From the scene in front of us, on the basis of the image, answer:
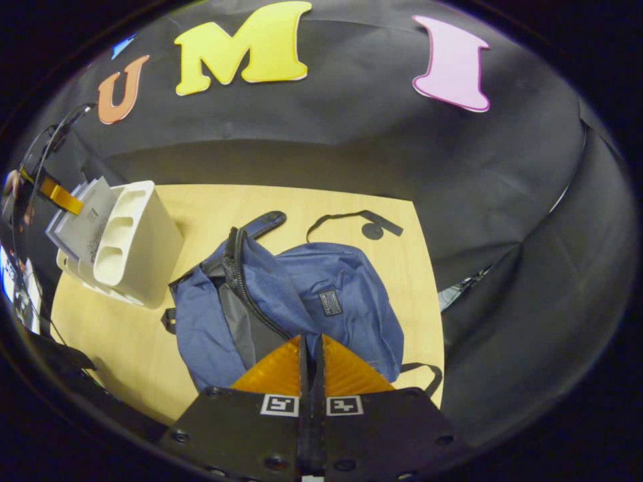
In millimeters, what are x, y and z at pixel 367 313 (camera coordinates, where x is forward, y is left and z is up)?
(341, -78, -134)

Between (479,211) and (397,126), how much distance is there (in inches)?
14.70

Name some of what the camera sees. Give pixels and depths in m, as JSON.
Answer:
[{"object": "light wooden table", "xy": [301, 208], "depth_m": 0.580}, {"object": "black strap", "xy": [382, 222], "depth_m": 0.559}, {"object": "schoolbag", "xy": [321, 282], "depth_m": 0.374}, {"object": "bookshelf", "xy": [141, 248], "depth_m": 0.315}]

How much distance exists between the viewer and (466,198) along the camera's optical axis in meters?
0.528

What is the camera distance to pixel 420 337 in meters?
0.363

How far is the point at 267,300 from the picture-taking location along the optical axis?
14.9cm

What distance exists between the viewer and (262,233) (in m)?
0.514

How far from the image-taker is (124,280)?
258mm

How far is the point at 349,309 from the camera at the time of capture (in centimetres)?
34.6

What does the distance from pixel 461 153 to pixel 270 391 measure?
600 mm

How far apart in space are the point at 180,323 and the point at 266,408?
35.3 centimetres

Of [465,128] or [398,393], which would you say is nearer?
[398,393]

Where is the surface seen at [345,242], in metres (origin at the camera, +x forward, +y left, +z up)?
(0.510, -0.057, -0.003)

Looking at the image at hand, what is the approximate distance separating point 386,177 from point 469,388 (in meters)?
0.832

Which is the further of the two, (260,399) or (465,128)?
(465,128)

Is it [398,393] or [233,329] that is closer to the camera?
[398,393]

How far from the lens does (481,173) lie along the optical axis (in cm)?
44.9

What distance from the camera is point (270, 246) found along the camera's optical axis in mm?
491
